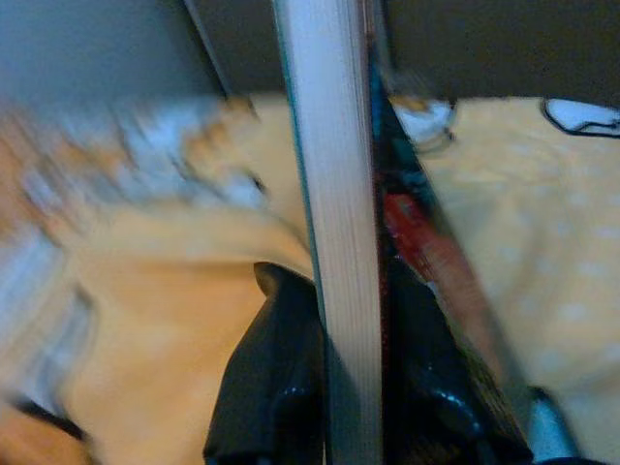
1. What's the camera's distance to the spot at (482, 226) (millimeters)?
261
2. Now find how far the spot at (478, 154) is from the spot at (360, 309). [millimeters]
300
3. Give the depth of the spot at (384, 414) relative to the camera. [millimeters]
67
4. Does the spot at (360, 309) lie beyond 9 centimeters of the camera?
No
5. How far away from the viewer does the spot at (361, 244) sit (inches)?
2.5
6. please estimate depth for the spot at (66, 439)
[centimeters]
21.2
